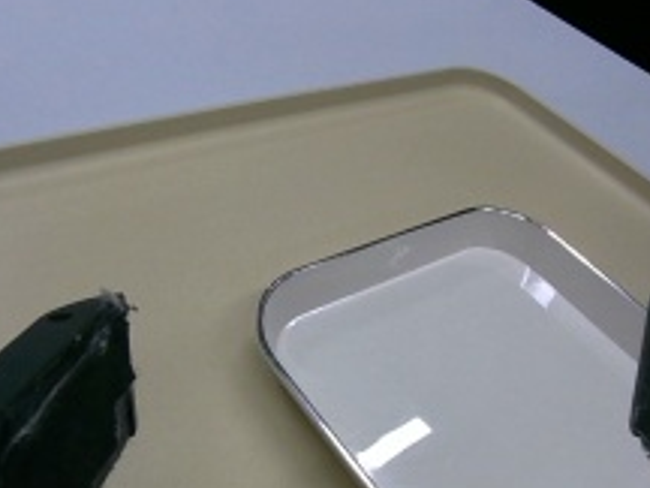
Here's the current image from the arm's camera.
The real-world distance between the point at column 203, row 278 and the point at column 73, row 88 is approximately 5.9 in.
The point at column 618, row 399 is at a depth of 10.9 in.
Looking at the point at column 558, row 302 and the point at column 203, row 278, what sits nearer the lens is the point at column 203, row 278.
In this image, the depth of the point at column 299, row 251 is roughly 11.6 in.
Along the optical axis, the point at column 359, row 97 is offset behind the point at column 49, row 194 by 4.6 in.
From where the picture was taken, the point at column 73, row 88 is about 13.8 in away.
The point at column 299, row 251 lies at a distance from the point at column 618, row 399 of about 6.0 in.
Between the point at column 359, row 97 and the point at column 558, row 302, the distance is 6.7 in.
